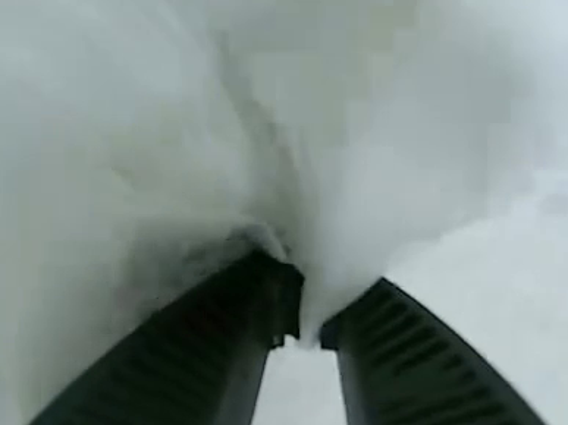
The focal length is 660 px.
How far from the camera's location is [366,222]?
0.412 feet

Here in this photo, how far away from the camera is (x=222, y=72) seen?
0.119m

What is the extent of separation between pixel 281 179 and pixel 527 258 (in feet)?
0.167

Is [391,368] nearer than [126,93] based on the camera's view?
Yes

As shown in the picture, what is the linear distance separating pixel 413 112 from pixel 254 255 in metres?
0.040

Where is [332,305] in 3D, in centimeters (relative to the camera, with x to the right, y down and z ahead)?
(0.9, 1.8, 12.9)

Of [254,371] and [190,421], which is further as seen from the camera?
[254,371]

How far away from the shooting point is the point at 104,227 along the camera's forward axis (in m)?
0.129

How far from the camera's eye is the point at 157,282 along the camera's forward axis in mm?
134

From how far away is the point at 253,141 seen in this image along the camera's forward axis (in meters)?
0.123

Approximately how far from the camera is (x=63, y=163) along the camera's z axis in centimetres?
12.5

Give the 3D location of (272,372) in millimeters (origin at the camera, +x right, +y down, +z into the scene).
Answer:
(-2, 33, 137)

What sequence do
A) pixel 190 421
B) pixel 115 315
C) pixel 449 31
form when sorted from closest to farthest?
1. pixel 190 421
2. pixel 449 31
3. pixel 115 315

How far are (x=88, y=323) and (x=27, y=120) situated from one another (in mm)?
42

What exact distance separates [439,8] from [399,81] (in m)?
0.014

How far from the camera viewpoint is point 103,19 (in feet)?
0.378

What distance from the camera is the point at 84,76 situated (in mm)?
119

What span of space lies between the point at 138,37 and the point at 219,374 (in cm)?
5.9

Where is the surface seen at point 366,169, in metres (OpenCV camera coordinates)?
(0.015, -0.008, 0.123)

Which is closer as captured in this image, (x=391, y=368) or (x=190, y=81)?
(x=391, y=368)

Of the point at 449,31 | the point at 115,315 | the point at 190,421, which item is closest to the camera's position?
the point at 190,421

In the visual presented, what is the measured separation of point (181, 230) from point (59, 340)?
0.113 feet

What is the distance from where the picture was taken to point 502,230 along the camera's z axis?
125mm
